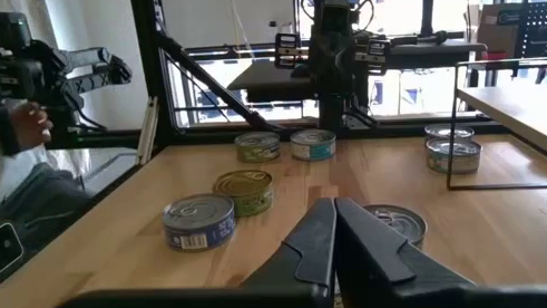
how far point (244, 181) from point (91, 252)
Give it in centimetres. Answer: 20.2 centimetres.
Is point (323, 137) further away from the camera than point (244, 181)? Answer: Yes.
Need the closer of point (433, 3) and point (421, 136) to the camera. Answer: Point (421, 136).
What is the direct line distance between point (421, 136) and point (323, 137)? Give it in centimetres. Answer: 21.6 centimetres.
